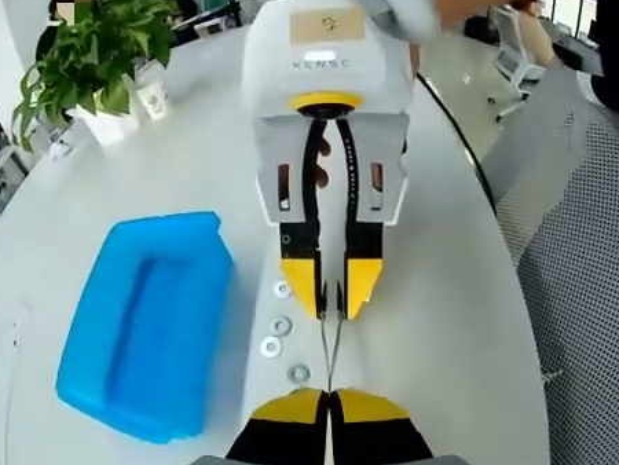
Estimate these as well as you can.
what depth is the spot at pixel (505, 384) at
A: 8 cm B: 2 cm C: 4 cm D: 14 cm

D: 14 cm

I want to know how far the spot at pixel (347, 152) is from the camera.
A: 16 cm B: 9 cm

A: 16 cm

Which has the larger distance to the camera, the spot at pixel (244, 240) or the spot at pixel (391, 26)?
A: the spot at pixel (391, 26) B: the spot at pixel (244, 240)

B: the spot at pixel (244, 240)

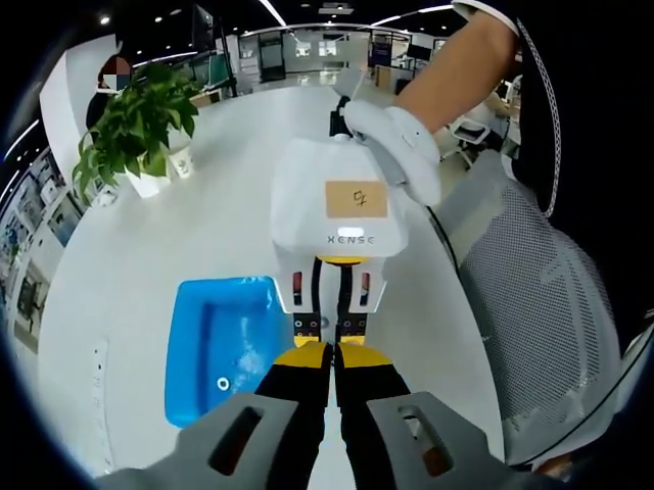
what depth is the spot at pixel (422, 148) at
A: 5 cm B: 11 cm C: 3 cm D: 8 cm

D: 8 cm

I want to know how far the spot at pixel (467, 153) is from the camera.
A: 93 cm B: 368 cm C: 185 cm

C: 185 cm

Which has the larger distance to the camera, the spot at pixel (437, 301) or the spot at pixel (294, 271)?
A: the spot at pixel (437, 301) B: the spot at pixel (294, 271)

A: the spot at pixel (437, 301)

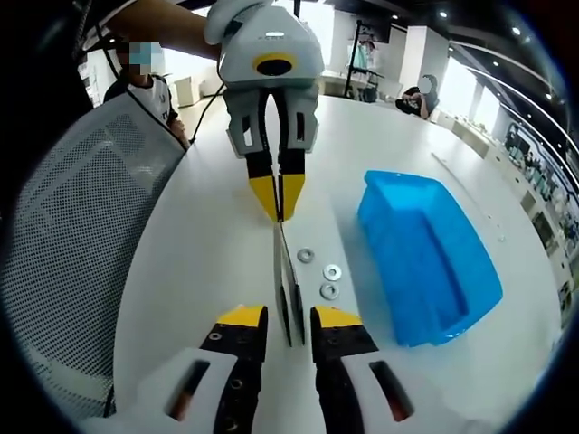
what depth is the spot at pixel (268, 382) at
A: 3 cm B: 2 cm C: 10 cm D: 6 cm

C: 10 cm

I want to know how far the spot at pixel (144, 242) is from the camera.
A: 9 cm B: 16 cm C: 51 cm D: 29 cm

B: 16 cm

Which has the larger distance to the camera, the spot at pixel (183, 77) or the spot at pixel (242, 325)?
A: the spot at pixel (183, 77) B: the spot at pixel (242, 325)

A: the spot at pixel (183, 77)

